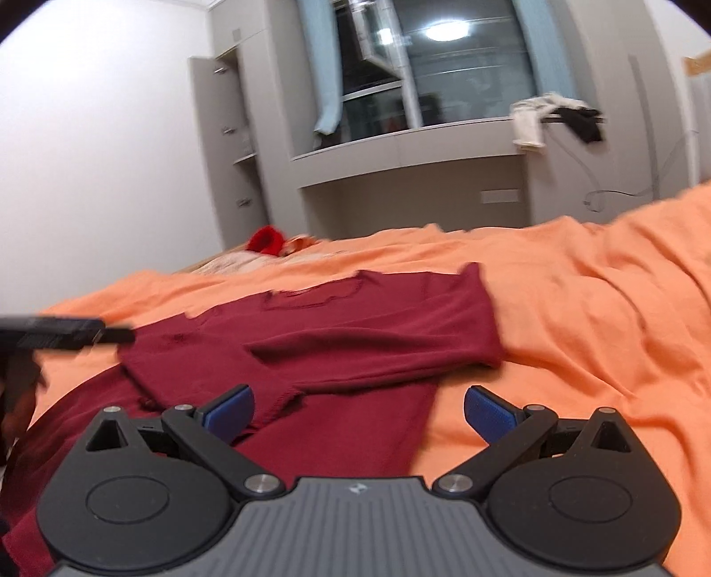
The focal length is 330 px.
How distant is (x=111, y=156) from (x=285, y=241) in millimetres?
1200

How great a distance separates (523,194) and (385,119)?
3.995 ft

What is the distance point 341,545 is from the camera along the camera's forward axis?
0.046 m

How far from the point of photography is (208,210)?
1984 millimetres

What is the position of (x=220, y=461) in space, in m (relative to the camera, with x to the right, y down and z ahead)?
(-0.031, 0.034, 0.063)

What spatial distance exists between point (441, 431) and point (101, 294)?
856mm

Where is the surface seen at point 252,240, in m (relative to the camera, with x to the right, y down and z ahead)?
(-0.485, -0.307, 1.405)

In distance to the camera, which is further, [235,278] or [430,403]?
[235,278]

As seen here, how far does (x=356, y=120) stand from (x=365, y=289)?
2.463 meters

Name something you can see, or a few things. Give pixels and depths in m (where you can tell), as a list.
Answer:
- large dark window (444, 67)
- tall grey cupboard (222, 147): 2.018 m
- grey built-in ledge (421, 137): 1.575 m
- orange cover (600, 310): 0.248 m
- dark red shirt (355, 337): 0.298 m

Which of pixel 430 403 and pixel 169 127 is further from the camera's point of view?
pixel 169 127

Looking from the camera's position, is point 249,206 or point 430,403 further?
point 249,206

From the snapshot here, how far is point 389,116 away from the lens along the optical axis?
2273 mm

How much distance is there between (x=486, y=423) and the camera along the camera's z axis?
10.8 cm

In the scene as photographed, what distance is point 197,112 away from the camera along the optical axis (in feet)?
5.833

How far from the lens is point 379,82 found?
2.138 m

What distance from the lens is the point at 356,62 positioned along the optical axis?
206.6 centimetres

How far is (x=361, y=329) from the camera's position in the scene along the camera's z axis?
0.299 metres
